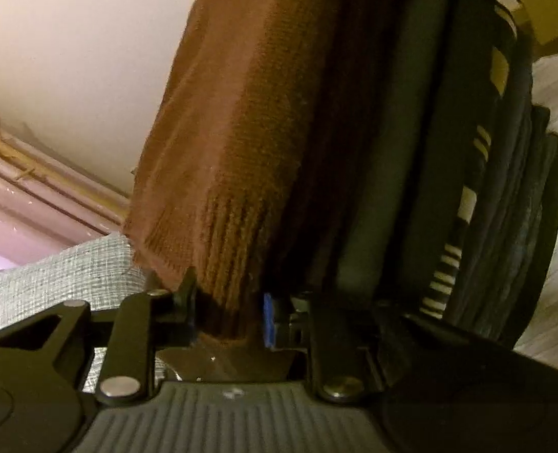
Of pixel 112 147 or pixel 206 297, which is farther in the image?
pixel 112 147

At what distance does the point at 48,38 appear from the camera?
1034 millimetres

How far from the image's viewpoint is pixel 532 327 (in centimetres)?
33.2

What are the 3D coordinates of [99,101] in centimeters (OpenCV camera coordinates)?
(-67.3, -46.8, 127.2)

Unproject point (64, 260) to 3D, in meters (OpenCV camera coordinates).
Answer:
(-0.388, 0.069, 0.616)

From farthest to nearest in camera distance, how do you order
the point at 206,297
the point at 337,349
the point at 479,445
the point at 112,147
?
the point at 112,147, the point at 206,297, the point at 337,349, the point at 479,445

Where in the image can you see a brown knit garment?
(265, 89)

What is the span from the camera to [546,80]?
1.396ft

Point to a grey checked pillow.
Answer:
(60, 274)

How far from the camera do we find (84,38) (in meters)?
1.066

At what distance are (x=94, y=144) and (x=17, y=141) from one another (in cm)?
33.5

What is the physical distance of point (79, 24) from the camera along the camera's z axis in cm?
102.3

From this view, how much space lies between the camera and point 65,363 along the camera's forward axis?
69 millimetres

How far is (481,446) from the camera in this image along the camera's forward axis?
0.048 metres

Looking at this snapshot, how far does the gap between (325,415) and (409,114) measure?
0.383ft

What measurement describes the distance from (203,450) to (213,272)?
6.7 cm

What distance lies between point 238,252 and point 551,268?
392mm

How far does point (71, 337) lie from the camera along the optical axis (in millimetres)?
74

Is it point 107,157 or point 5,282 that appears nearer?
point 5,282

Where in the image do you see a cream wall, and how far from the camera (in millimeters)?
[34, 12], 944 millimeters
